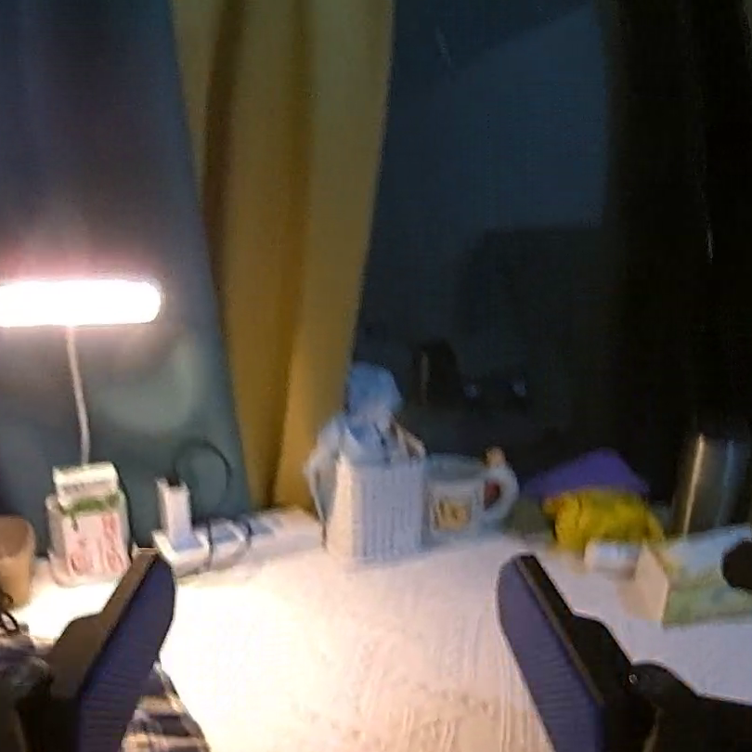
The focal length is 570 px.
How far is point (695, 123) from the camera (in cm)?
87.0
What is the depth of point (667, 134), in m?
0.947
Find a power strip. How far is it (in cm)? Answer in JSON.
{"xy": [280, 533], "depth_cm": 64.2}
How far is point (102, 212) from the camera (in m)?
0.479
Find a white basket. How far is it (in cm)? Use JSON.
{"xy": [373, 521], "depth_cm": 60.3}
